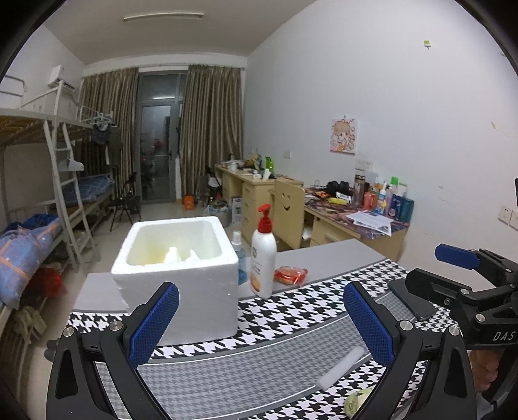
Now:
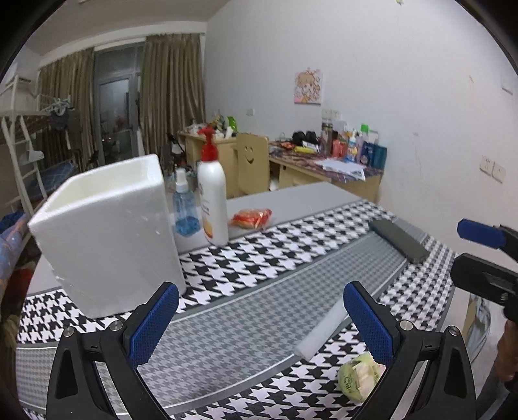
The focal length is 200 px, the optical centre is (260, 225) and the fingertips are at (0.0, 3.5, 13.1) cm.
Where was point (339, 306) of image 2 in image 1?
[353, 353]
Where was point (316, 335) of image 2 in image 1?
[333, 373]
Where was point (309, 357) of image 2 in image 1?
[326, 388]
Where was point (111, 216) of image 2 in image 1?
[195, 281]
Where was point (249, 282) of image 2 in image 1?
[287, 330]
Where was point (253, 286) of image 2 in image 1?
[289, 334]
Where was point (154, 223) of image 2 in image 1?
[228, 288]
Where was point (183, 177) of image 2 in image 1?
[238, 238]
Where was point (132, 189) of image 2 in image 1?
[214, 264]
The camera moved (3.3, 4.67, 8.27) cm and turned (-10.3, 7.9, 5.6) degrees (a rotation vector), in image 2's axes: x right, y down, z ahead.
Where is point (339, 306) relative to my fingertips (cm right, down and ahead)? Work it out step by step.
Same point in image 1: (353, 353)
Lens distortion: too large to triangulate
Depth by eye ≈ 23.4 cm
Right of the camera ≈ 10.4 cm
Down from the camera ≈ 10.8 cm
Offset = (right, down, depth) - fingertips = (10.4, 10.8, 23.4) - (0.0, 3.5, 13.1) = (10.4, 7.3, 10.3) cm
Between the fingers? no
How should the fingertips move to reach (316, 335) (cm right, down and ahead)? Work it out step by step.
Same point in image 1: (333, 373)
Lens distortion: too large to triangulate
Depth by eye ≈ 19.7 cm
Right of the camera ≈ 6.4 cm
Down from the camera ≈ 12.6 cm
Offset = (right, down, depth) - fingertips = (6.4, 12.6, 19.7) - (0.0, 3.5, 13.1) = (6.4, 9.1, 6.6) cm
Between the fingers? no
